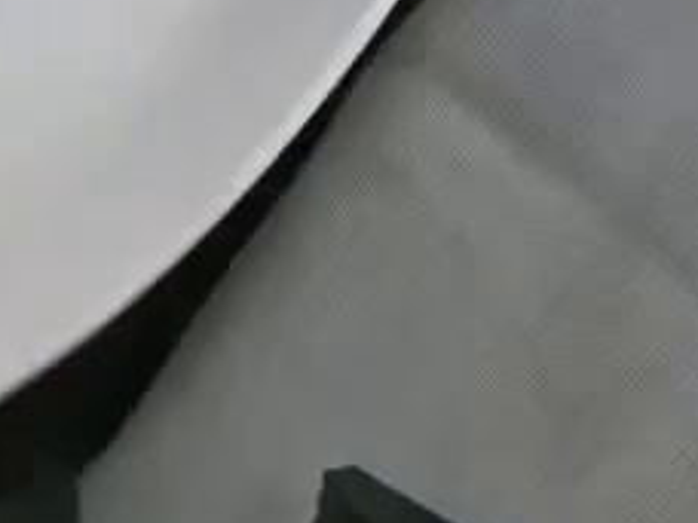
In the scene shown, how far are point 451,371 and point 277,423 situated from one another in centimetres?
2.1

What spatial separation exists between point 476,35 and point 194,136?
3.2 centimetres

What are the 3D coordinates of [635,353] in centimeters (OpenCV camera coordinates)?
(3.0, 1.0, 11.7)

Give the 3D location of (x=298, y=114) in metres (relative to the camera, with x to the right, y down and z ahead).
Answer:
(-0.005, -0.014, 0.097)

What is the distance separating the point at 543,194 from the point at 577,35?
17mm

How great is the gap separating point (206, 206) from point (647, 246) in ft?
0.158

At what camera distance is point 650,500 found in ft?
0.392

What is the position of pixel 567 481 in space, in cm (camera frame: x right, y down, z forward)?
(2.4, 2.5, 11.9)

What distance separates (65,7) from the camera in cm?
11.3

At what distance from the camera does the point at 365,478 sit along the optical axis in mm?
104

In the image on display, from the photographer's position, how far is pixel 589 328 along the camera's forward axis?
0.381 feet

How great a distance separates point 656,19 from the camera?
0.114 m

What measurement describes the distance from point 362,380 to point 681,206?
0.038 m

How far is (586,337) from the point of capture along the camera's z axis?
116mm

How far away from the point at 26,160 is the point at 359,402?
0.048m

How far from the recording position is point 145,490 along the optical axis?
118mm

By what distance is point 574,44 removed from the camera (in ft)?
0.374

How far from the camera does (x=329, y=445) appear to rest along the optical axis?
0.117 metres
